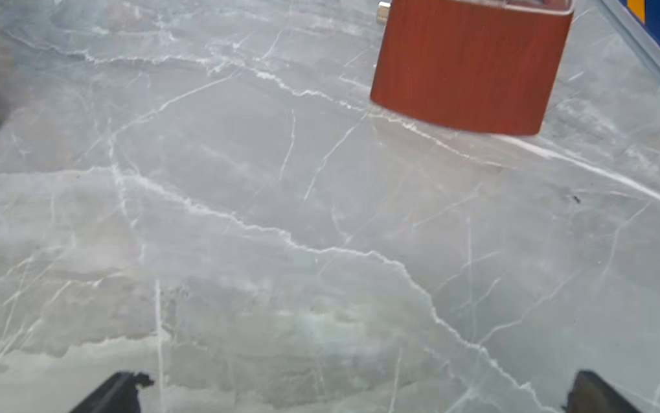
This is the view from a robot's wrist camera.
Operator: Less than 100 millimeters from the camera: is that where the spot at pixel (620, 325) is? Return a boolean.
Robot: false
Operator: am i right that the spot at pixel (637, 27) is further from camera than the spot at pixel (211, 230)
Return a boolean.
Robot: true
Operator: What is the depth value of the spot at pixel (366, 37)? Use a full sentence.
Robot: The z-distance from the camera to the spot at pixel (366, 37) is 279 millimeters.
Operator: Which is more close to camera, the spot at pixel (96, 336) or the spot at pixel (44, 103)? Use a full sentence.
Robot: Of the spot at pixel (96, 336) and the spot at pixel (44, 103), the lower depth value goes to the spot at pixel (96, 336).
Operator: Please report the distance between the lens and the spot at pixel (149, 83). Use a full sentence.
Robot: In camera coordinates, the spot at pixel (149, 83) has a depth of 253 millimeters.
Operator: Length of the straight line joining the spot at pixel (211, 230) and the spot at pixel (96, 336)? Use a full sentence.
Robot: Measured in 3D, the distance from the spot at pixel (211, 230) to the spot at pixel (96, 336) is 56 millimeters.
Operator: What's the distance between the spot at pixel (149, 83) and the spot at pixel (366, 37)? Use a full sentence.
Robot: Measured in 3D, the distance from the spot at pixel (149, 83) to the spot at pixel (366, 37) is 137 millimeters.
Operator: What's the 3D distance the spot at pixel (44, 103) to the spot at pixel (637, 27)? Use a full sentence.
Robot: Measured in 3D, the distance from the spot at pixel (44, 103) to the spot at pixel (637, 27) is 439 millimeters.
